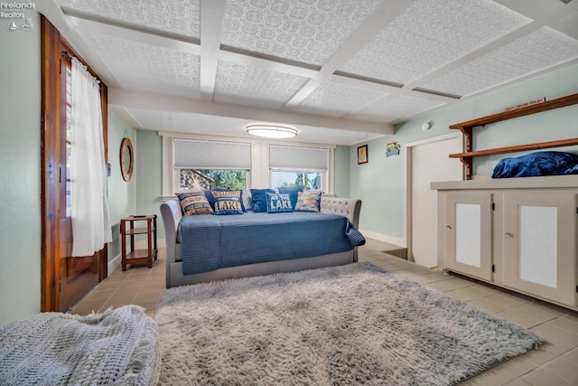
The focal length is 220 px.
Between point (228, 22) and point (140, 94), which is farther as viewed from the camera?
point (140, 94)

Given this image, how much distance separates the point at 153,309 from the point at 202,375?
3.17 feet

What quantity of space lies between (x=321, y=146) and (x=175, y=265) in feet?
13.1

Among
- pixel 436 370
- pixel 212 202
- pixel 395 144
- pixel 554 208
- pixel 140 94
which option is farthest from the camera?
pixel 395 144

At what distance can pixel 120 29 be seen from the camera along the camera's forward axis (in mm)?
1681

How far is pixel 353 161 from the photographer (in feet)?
17.8

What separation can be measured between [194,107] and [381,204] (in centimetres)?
383

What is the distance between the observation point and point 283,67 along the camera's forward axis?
2.21 metres

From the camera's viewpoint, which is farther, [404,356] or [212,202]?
[212,202]

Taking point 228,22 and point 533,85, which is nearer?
point 228,22

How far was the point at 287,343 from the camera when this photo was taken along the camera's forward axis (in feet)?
4.48

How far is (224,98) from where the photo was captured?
3.00 meters

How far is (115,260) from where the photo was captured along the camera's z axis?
2.84 metres

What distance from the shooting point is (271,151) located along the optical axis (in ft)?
15.9

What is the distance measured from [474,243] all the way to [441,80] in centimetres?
185

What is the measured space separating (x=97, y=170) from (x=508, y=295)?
4101mm

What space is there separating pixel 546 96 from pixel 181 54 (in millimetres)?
3677

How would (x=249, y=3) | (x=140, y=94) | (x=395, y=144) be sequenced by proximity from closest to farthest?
(x=249, y=3) → (x=140, y=94) → (x=395, y=144)

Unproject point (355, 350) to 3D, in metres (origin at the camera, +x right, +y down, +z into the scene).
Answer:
(0.39, 0.93, 1.31)

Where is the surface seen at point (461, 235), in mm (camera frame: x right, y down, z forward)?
(1924, 475, 2473)

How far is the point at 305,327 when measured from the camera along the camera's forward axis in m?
1.53

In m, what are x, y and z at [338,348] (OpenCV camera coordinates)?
(0.30, 0.93, 1.33)

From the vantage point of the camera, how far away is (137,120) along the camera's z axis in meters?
3.42
